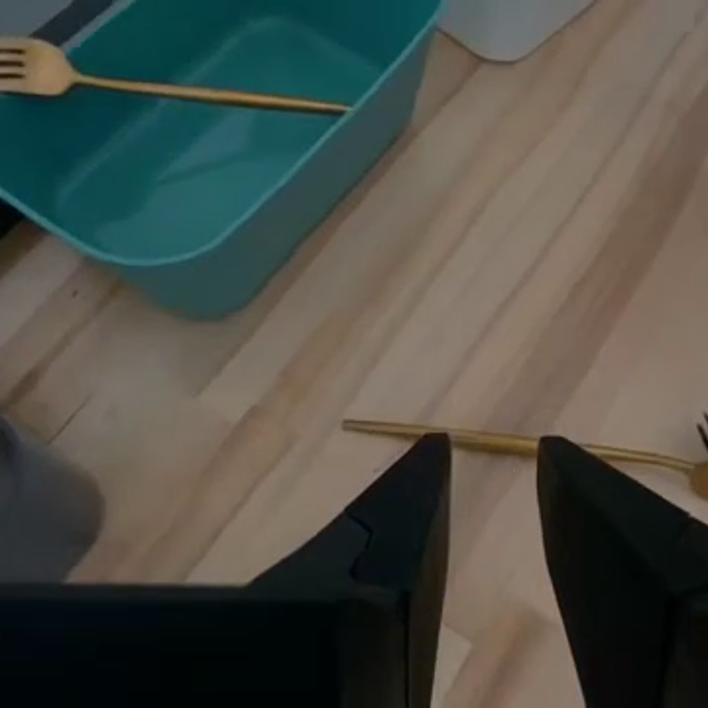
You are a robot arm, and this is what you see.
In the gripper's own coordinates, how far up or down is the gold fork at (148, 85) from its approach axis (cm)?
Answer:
7.5 centimetres up.
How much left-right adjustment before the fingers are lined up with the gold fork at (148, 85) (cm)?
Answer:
15.4 centimetres to the left.
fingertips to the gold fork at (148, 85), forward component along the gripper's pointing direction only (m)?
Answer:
Around 0.233 metres.
